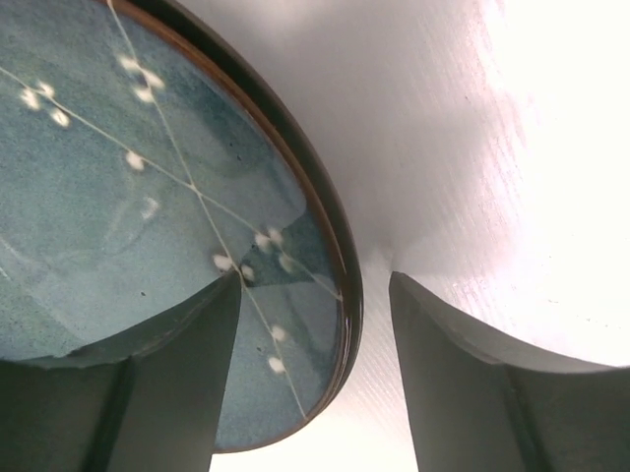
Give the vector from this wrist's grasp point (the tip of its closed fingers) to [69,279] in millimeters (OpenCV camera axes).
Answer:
(-112, 0, 25)

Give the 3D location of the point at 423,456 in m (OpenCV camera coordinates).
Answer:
(0.029, 0.059, 0.104)

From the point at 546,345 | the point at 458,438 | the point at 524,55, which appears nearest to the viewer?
the point at 458,438

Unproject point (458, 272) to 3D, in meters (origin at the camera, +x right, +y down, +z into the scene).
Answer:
(0.054, 0.012, 0.147)

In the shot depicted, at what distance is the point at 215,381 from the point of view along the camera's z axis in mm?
115

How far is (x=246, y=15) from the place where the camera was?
123 mm

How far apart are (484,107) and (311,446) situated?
0.206 meters

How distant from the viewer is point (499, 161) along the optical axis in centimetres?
12.4

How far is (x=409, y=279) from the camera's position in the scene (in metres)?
0.136

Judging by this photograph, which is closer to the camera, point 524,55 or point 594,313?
point 524,55

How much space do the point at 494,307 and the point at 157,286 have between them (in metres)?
0.138

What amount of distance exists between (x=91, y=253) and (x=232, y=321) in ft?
0.245

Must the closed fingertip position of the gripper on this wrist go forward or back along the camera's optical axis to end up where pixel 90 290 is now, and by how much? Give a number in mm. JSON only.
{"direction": "forward", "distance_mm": 25}

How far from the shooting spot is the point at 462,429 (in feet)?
0.250

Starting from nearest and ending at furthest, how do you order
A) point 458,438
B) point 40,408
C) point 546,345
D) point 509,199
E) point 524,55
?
point 40,408, point 458,438, point 524,55, point 509,199, point 546,345

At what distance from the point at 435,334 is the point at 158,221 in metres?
0.106

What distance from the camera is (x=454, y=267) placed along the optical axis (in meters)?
0.147

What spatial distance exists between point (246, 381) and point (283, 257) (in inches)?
2.59

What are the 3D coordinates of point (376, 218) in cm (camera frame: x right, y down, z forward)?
(2.3, -0.9, 14.5)

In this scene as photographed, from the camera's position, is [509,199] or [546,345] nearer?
[509,199]

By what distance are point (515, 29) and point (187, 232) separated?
4.83 inches

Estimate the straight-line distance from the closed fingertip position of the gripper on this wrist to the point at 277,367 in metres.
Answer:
0.037

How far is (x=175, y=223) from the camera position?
141 mm

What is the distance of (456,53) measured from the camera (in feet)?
0.370

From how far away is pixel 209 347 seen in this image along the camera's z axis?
0.358 ft

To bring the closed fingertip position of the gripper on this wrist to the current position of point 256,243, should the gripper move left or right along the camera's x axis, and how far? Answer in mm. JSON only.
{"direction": "left", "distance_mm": 19}

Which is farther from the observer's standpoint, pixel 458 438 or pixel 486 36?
pixel 486 36
